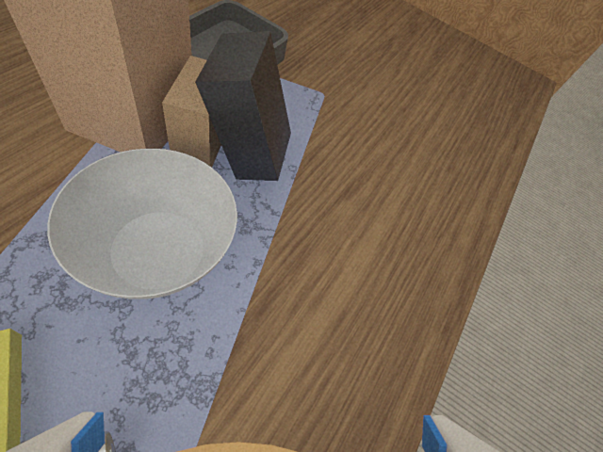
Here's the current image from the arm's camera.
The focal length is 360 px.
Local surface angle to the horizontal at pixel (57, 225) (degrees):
75
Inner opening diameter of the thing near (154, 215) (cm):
13
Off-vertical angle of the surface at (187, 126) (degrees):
0
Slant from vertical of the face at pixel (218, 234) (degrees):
28
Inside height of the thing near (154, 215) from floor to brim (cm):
6
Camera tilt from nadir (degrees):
34
